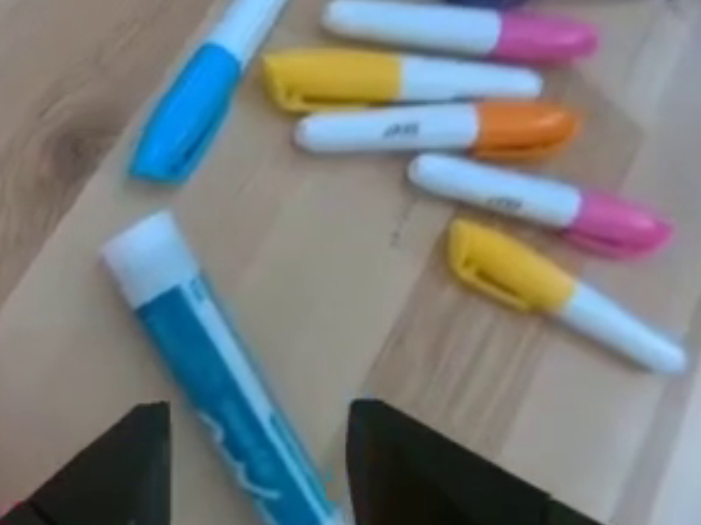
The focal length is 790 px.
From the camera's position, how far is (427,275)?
0.225 metres

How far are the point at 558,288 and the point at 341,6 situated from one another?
9.8 cm

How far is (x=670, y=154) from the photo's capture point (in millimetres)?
279

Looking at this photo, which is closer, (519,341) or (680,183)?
(519,341)

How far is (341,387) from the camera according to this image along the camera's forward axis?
20.7 centimetres

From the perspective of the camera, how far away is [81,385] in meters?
0.173

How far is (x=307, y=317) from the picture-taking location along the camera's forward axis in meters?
0.205

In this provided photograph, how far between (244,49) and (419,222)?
6.8cm

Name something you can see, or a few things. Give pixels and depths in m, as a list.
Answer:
- light blue marker [239,443]: 0.176 m

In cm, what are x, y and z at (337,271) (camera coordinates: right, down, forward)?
(-0.4, 0.2, 21.1)

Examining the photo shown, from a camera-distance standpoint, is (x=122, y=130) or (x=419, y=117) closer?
(x=122, y=130)

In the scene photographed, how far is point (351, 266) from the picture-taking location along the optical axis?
0.700ft

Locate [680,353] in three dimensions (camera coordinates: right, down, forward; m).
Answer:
(0.095, 0.028, 0.254)

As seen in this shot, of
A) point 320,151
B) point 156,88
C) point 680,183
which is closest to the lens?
point 156,88

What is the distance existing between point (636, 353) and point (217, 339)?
0.439 feet

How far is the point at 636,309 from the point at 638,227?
2.7 centimetres

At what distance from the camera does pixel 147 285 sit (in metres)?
0.169

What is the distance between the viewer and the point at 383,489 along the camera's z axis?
9.3 cm
